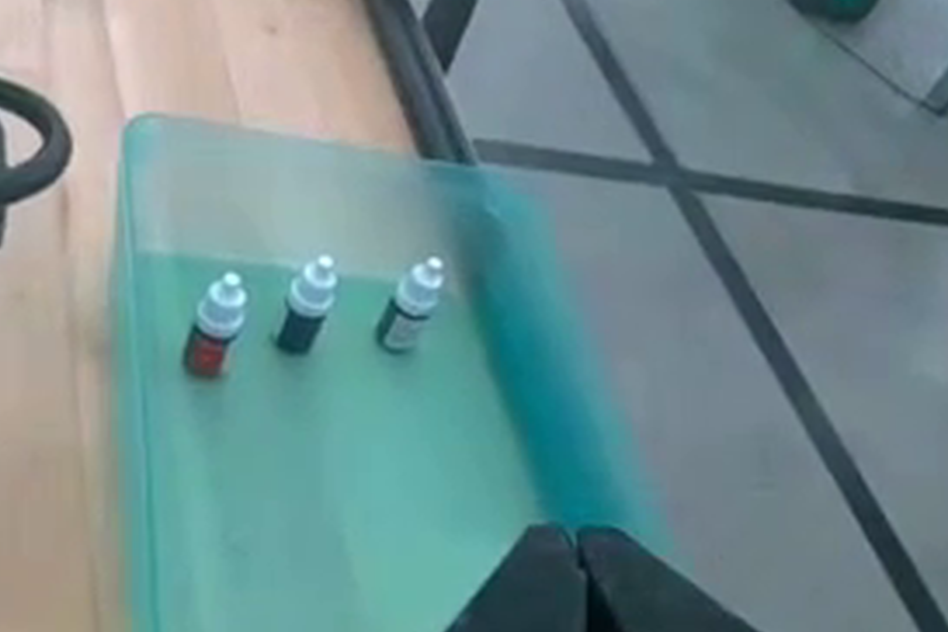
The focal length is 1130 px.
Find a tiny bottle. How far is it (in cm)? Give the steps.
Pixel: (418, 293)
Edges: (389, 350), (436, 257)
Size in the image = √((436 - 389)² + (350 - 257)²) = 104 px
Actual size ≈ 4.8 cm
Depth = focal length × actual size / size in the image = 1130 × 4.8 / 104 = 52.2 cm
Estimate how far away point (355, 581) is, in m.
0.426
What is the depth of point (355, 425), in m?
0.476
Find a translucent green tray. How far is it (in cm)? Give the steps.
Pixel: (342, 474)
Edges: (123, 449), (611, 417)
Size in the image = √((611 - 123)² + (449 - 417)²) = 489 px
Actual size ≈ 19.3 cm
Depth = focal length × actual size / size in the image = 1130 × 19.3 / 489 = 44.6 cm
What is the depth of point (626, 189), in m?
2.425
